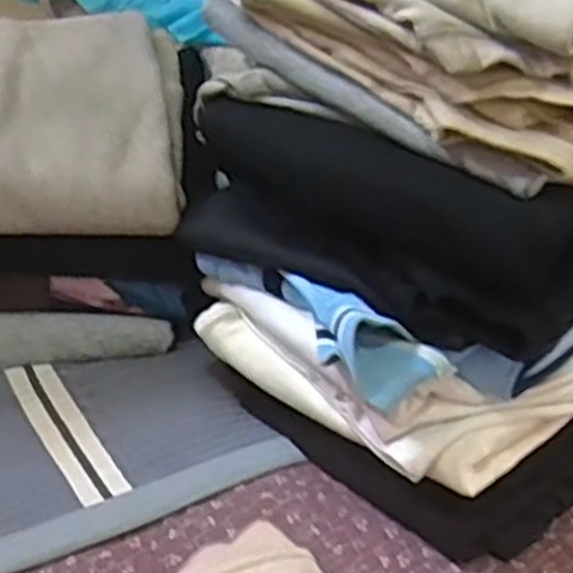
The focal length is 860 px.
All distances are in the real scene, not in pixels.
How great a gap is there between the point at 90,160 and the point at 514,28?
1.151 feet

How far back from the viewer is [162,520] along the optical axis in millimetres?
606

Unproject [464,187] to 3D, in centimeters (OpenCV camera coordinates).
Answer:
(10.5, -5.8, 52.8)

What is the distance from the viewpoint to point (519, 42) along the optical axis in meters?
0.504

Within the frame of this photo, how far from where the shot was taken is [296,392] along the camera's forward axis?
0.636m

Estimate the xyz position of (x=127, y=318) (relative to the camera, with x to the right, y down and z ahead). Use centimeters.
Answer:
(-13.9, 2.9, 74.7)

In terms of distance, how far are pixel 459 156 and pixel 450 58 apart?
63 millimetres

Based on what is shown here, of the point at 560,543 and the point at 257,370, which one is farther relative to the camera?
the point at 257,370

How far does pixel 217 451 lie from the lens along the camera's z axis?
665mm

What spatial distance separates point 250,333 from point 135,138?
190mm

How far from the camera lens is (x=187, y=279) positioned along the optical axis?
74.2 centimetres

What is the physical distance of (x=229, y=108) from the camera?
662 mm

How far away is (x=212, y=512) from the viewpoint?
1.998ft

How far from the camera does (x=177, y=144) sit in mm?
736

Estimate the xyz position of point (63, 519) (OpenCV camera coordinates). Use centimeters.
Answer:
(-16.0, 16.8, 60.0)

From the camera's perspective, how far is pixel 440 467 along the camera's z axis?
0.551 metres

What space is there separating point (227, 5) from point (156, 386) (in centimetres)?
30.9

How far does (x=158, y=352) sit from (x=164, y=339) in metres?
0.017

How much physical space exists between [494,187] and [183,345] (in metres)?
0.342
